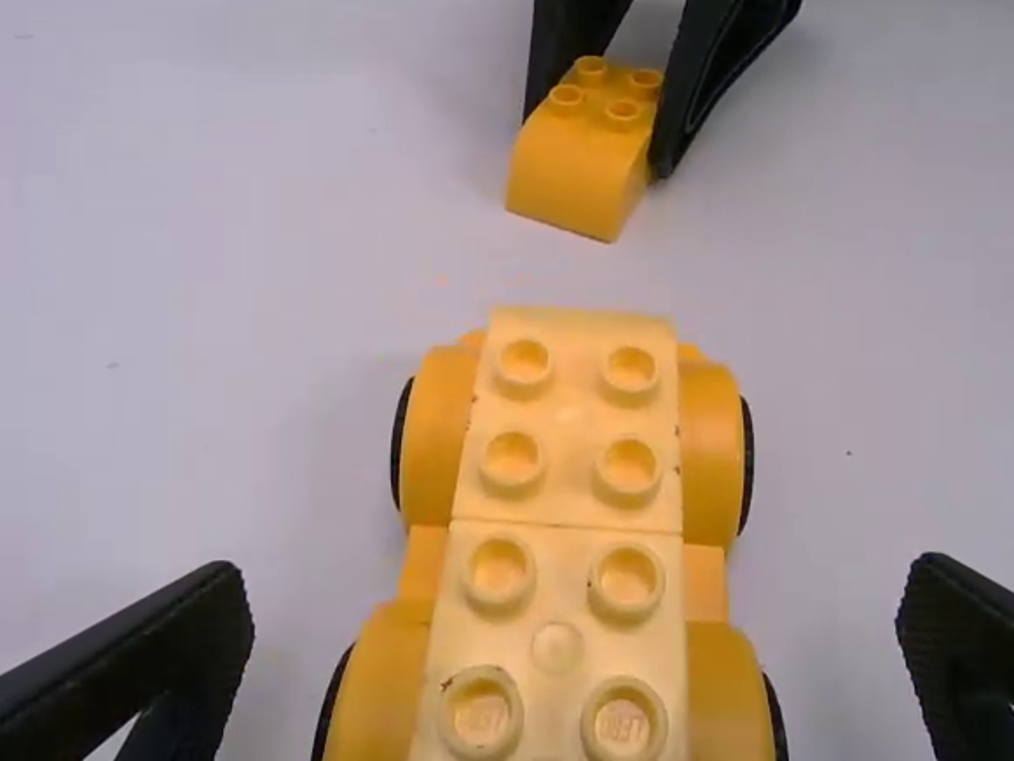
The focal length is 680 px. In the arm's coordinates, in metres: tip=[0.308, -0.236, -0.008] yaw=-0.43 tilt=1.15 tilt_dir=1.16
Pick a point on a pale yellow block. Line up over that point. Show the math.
Pale yellow block: at (571, 438)
Going straight down, the gripper lands at: (576, 595)
Offset right in the image ≈ -0.001 m
Offset up in the image ≈ 0.021 m
Image right, in the arm's axes = (cos(yaw), sin(yaw)) = (cos(-0.43), sin(-0.43)) = (0.909, -0.417)
Image up, in the arm's axes = (-sin(yaw), cos(yaw)) = (0.417, 0.909)
Move = offset right × image right + offset up × image up = -0.001 × (0.909, -0.417) + 0.021 × (0.417, 0.909) = (0.008, 0.020) m
Target = tip + move = (0.308, -0.236) + (0.008, 0.020) = (0.316, -0.216) m
Length of the move = √(0.008² + 0.020²) = 0.022 m
Lined up to begin with (within 0.02 m)? 0.022 ≥ 0.02, so no
